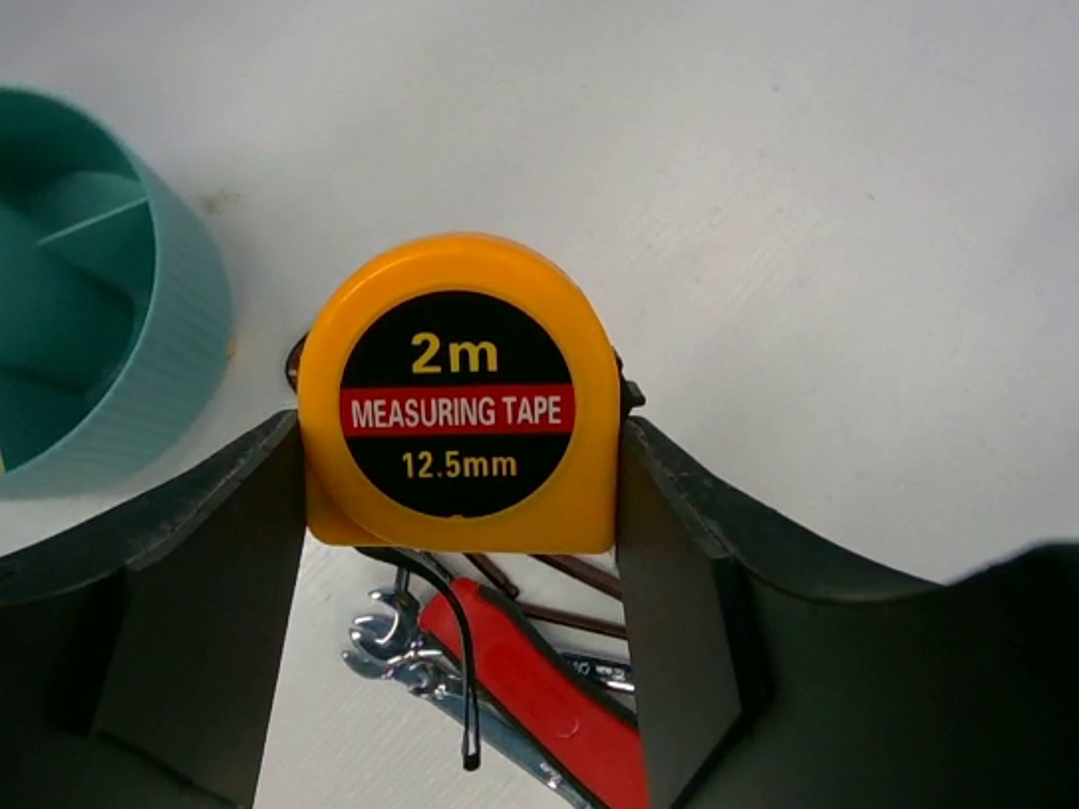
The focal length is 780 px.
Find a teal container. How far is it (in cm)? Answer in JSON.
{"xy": [32, 267], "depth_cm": 26.1}
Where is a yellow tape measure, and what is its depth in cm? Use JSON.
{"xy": [462, 370], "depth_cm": 12.9}
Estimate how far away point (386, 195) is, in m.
0.365
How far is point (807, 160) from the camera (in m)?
0.360
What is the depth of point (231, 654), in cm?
10.5
